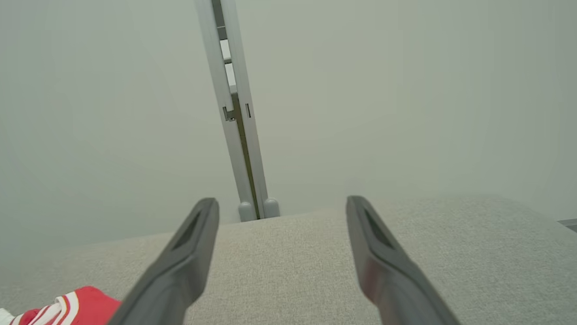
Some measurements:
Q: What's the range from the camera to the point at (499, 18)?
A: 757 millimeters.
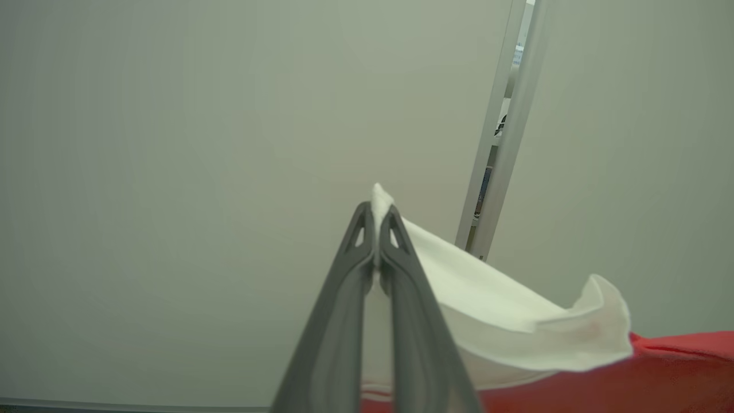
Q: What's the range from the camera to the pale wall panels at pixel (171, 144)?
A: 490 millimeters.
